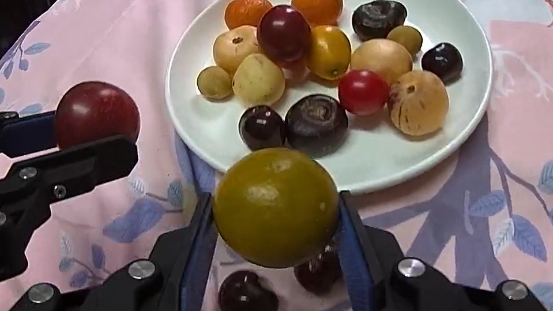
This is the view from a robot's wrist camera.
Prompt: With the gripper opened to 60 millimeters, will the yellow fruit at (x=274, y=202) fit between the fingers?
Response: Yes

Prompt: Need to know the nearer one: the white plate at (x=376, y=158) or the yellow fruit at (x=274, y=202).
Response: Should be the yellow fruit.

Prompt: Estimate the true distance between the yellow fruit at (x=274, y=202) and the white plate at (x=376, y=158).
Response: approx 141 millimeters

